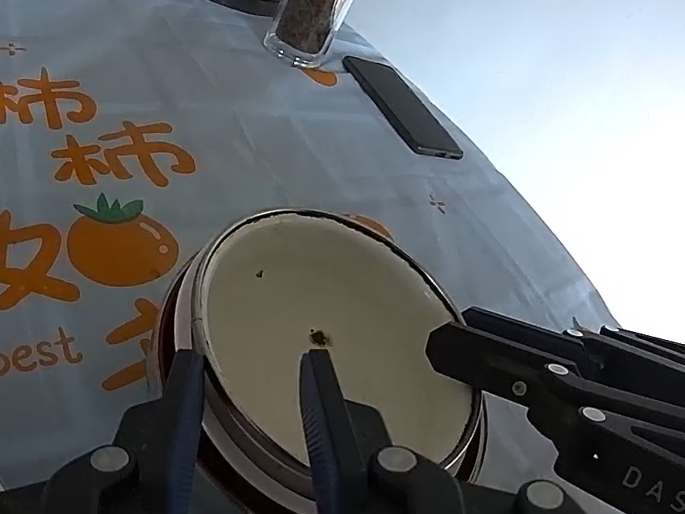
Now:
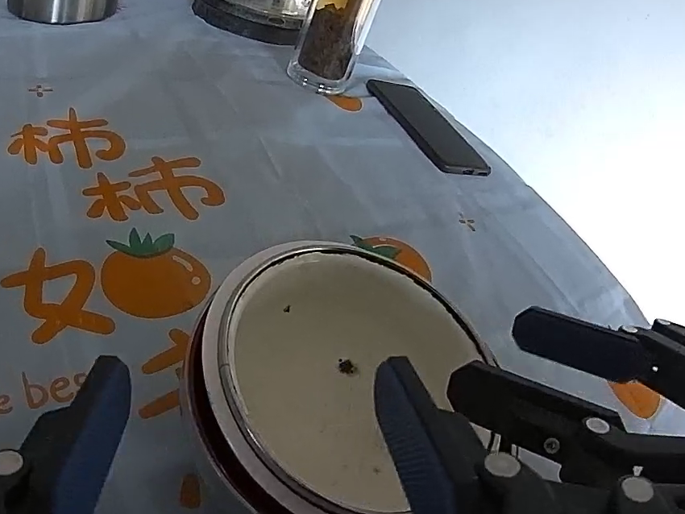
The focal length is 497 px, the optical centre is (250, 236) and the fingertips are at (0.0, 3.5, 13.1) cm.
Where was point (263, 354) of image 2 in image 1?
[235, 321]
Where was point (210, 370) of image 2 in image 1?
[182, 335]
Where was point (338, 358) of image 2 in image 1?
[310, 329]
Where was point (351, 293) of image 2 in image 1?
[326, 259]
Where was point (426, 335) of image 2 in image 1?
[401, 302]
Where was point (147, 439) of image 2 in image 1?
[110, 412]
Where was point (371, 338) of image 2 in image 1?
[343, 307]
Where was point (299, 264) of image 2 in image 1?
[274, 224]
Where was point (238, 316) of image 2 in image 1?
[210, 274]
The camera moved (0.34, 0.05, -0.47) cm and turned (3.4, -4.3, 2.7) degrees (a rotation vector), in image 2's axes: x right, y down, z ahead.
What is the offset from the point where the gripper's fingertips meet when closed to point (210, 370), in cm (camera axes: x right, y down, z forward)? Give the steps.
Same point in image 1: (182, 335)
Lens distortion: too large to triangulate
Depth ~ 14.4 cm
Right of the camera = (x - centre x) * depth / focal length = (210 - 250) * 14.4 / 497 = -1.2 cm
Down from the camera = (y - centre y) * depth / focal length = (370 - 236) * 14.4 / 497 = 3.9 cm
Offset = (right, down, depth) - fingertips = (-1.2, 3.9, 14.4) - (0.0, 3.5, 13.1) = (-1.2, 0.4, 1.3) cm
Would closing now pinch that exact spot? maybe
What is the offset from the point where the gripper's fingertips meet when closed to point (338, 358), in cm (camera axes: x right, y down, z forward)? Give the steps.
Same point in image 1: (310, 329)
Lens distortion: too large to triangulate
Depth ~ 18.6 cm
Right of the camera ~ 3.4 cm
Down from the camera ~ 4.7 cm
Offset = (right, down, depth) - fingertips = (3.4, 4.7, 18.6) - (0.0, 3.5, 13.1) = (3.4, 1.2, 5.5) cm
Would closing now pinch that exact spot? no
